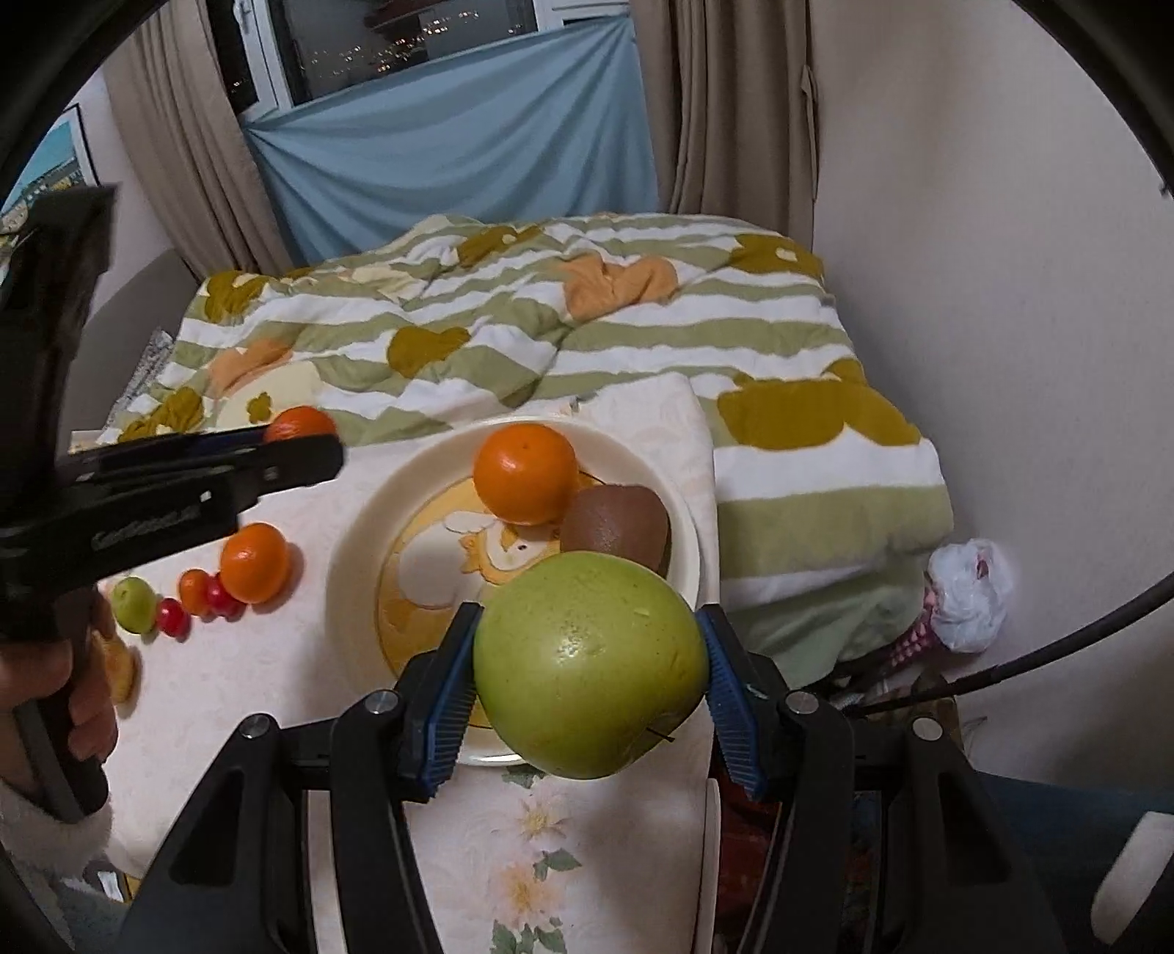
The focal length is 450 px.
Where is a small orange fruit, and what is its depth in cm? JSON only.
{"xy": [527, 468], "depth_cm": 23.2}
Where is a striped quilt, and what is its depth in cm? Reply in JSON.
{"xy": [458, 323], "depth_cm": 77.4}
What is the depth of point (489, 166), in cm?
110.1
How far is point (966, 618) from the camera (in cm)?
42.7
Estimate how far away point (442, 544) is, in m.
0.263
